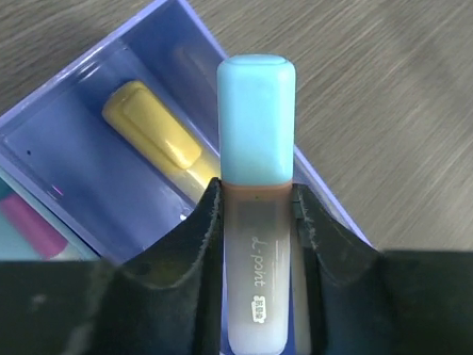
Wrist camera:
- end effector lateral offset to the blue bin near (54, 142): 4 inches left
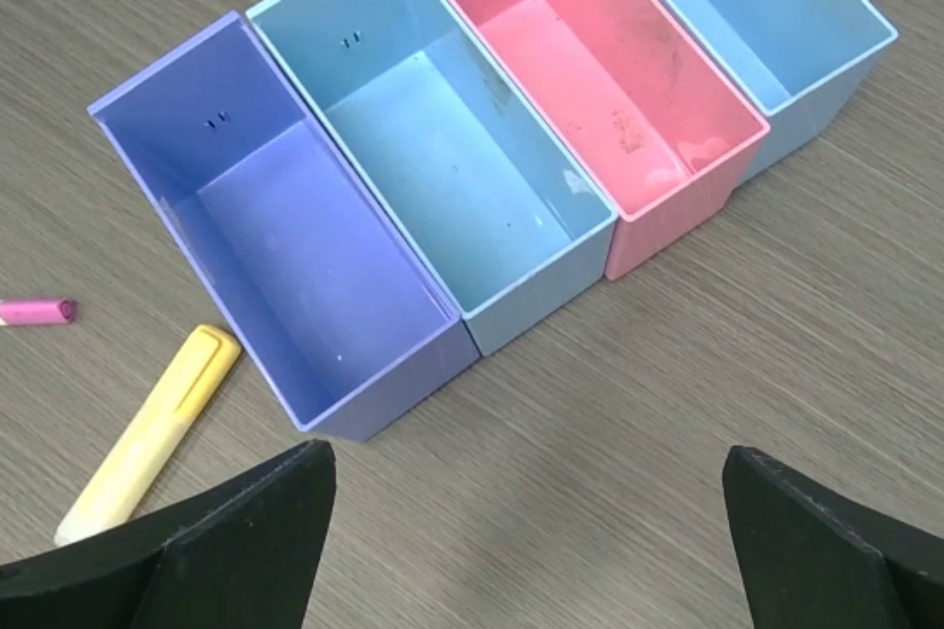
- end effector lateral offset to the pink cap near (56, 311): 9 inches left
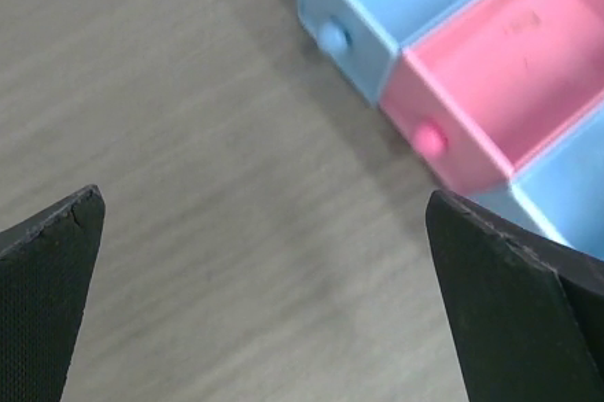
- end effector lateral offset to the pink bin near (496, 83): 5 inches right
